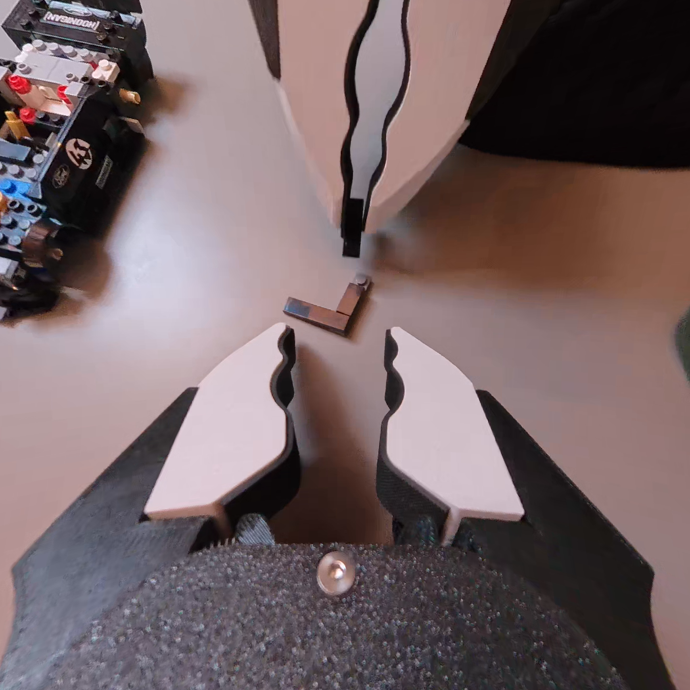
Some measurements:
Question: Estimate the true distance between the spot at (157,443) and the spot at (150,374). Reply in plain English.
Answer: About 85 millimetres apart.

Question: How much distance lies between the spot at (447,301) and the spot at (88,326), point to point? Reply in plain English.
Answer: It comes to 172 millimetres.

Question: Distance to the spot at (447,301) exceeds distance to the spot at (157,443) by how much? Reply in plain English.
Answer: Around 86 millimetres, I think.

Question: Please tell me the depth of the spot at (325,304) as seen from the camera. Reply in plain English.
Answer: It's about 157 millimetres away.

